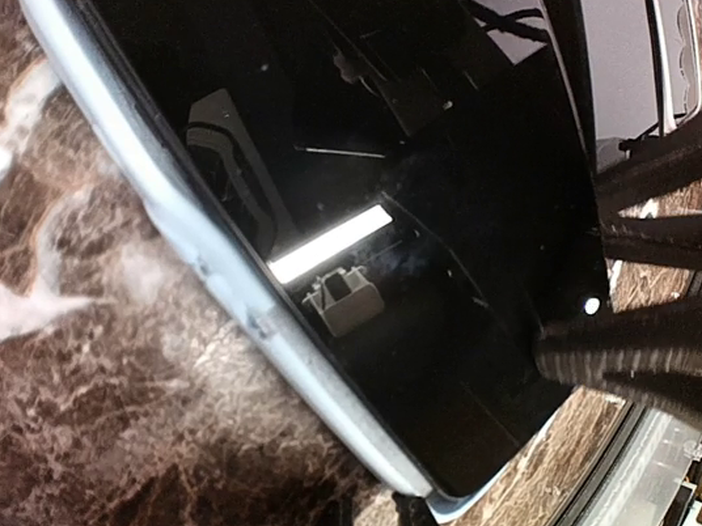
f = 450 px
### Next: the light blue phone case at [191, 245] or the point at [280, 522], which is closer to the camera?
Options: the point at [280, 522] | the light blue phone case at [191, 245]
the light blue phone case at [191, 245]

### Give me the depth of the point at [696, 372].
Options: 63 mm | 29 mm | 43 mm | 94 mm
63 mm

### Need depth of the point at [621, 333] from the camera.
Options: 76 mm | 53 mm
76 mm

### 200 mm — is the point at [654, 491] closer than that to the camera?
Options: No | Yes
No

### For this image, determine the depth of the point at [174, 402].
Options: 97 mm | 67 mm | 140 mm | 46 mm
67 mm

